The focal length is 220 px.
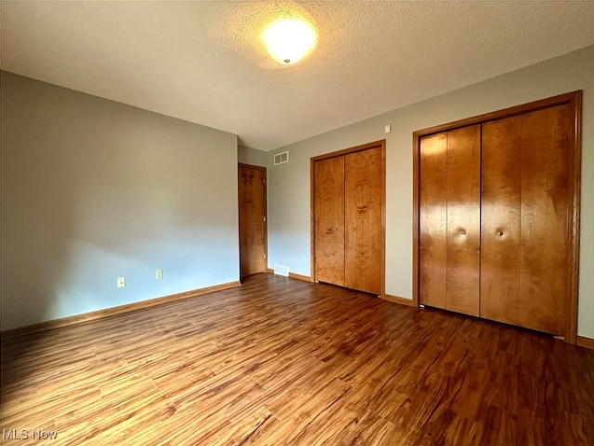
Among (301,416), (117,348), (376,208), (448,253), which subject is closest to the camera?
(301,416)

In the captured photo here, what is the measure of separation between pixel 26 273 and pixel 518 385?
13.9ft

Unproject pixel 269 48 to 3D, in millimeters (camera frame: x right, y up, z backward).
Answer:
(-219, 1374, -1757)

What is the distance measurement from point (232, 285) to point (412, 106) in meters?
3.69

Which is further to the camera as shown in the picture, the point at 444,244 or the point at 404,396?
the point at 444,244

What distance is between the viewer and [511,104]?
2.17 metres

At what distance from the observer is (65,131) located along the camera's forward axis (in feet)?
7.92

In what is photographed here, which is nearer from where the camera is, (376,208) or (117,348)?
(117,348)

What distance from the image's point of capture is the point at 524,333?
6.99 ft

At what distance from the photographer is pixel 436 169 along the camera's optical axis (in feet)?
8.77

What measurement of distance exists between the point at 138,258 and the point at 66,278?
65cm

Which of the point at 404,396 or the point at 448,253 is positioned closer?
the point at 404,396

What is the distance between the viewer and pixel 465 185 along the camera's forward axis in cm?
248

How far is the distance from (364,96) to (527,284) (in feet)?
8.45

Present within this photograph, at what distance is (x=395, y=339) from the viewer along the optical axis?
206 cm

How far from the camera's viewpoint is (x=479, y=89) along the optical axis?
2.33m

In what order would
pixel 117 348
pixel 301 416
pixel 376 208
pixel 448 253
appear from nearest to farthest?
pixel 301 416 → pixel 117 348 → pixel 448 253 → pixel 376 208

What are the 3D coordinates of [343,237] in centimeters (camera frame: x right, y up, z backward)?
(76, -24, -361)

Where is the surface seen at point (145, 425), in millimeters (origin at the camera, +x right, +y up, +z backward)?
(-817, -1092, -1199)

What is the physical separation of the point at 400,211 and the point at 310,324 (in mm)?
1822

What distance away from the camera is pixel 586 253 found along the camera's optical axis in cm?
188

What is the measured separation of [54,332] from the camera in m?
2.24

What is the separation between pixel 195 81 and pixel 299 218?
2614 millimetres
